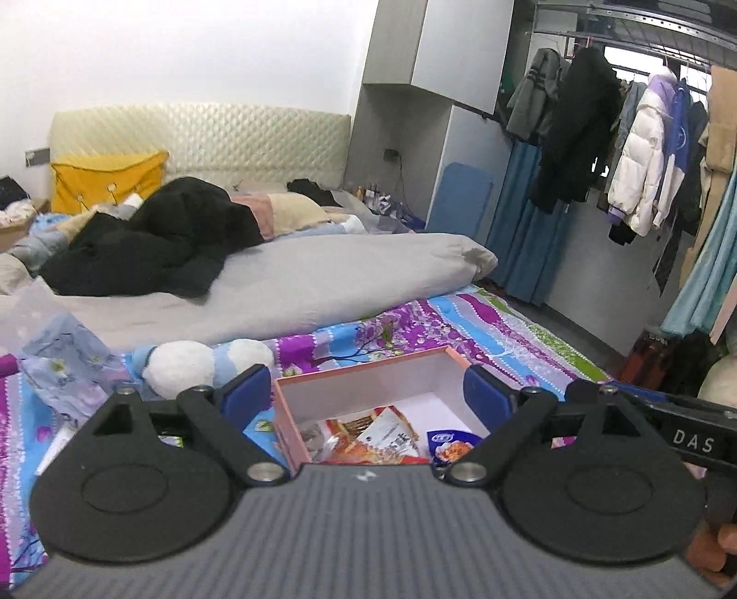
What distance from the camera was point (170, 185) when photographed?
2.823 ft

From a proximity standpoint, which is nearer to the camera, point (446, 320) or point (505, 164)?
point (446, 320)

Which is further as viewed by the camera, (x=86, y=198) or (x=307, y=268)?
(x=86, y=198)

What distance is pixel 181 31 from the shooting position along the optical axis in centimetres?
123.8

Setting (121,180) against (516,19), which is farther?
(516,19)

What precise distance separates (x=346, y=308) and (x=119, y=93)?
1694mm

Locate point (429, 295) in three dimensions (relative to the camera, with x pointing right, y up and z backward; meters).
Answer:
(0.182, -0.018, -1.019)

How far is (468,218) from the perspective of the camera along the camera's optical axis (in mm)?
1881

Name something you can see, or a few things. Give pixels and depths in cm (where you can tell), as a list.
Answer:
- flowered bedsheet [461, 323]: 95.3 cm
- pink open box [292, 431]: 41.4 cm
- grey duvet [300, 277]: 89.4 cm
- crumpled plastic bag [60, 360]

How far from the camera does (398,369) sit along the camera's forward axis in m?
0.60

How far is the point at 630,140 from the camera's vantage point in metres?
0.95

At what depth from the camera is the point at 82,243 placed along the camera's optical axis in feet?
2.17

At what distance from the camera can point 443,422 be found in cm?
60.1

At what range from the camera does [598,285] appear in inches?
79.63

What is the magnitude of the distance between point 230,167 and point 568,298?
2.42m

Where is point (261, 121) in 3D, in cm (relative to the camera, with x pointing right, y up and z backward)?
(-58.7, 92.7, -168.4)

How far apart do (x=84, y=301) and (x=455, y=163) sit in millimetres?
1931

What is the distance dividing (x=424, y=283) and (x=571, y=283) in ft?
5.86
